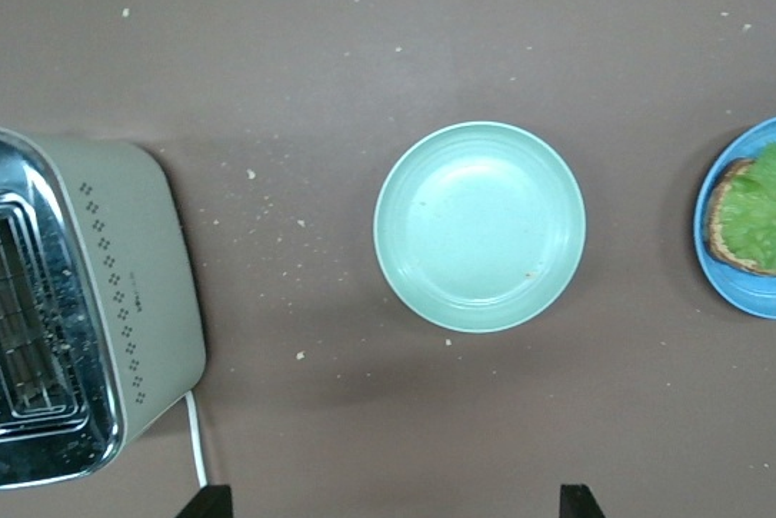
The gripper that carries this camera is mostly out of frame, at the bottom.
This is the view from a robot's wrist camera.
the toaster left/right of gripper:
left
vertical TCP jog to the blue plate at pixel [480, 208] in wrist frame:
up 10.5 cm
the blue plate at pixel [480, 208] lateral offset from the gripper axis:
right 5.5 cm
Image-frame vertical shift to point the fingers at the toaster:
up
